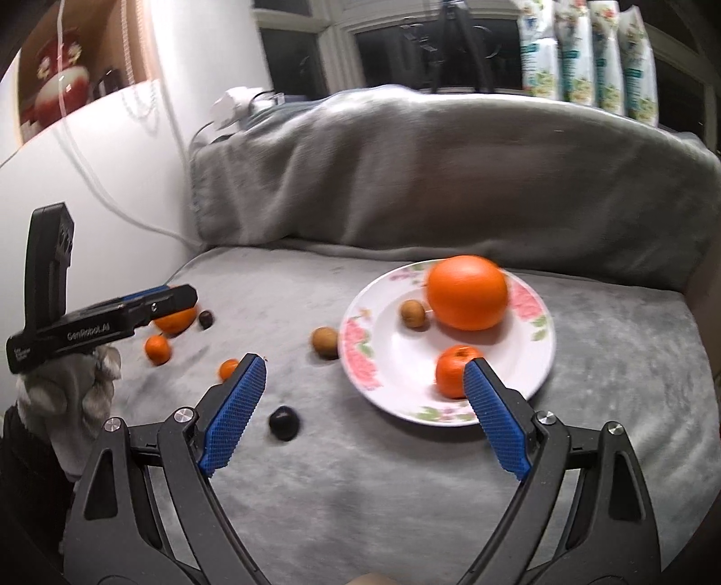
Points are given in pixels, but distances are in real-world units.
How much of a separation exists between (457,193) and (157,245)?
0.51m

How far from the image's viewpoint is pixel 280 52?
2.125 feet

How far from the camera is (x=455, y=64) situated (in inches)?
37.53

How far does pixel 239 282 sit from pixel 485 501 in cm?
39.5

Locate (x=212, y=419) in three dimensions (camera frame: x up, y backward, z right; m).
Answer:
(-0.040, -0.066, -0.045)

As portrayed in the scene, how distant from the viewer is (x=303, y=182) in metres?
0.33

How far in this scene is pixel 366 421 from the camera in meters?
0.19

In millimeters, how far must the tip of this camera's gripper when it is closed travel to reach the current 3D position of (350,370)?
77

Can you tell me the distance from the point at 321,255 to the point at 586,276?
14.31 inches

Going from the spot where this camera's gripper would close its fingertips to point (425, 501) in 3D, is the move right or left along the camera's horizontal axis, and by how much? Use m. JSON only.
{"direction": "right", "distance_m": 0.039}

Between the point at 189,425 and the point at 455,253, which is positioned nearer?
the point at 189,425

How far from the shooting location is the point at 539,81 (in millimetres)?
271

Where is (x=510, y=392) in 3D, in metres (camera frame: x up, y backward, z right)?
(-0.037, -0.081, 0.051)

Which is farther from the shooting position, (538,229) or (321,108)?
(321,108)

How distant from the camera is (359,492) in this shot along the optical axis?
14.7cm

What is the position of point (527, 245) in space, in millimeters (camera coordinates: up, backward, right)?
(44, -279, 191)

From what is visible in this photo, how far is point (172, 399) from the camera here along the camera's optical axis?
0.754 ft

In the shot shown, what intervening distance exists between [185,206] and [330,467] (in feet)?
1.74

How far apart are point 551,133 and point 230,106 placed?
1.398 feet

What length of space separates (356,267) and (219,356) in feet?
0.66

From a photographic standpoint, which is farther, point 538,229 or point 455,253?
point 455,253

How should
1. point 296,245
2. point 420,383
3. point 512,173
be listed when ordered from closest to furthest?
point 420,383, point 512,173, point 296,245

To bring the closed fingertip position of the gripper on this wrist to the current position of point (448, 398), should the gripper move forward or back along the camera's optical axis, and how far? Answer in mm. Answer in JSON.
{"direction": "forward", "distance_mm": 57}

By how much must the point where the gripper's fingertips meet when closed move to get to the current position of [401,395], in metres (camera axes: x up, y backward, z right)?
(-0.044, -0.058, 0.027)

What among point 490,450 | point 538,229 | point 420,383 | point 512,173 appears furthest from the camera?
point 538,229

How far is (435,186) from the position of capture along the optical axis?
27.8 cm

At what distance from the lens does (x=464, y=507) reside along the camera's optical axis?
12.3 centimetres
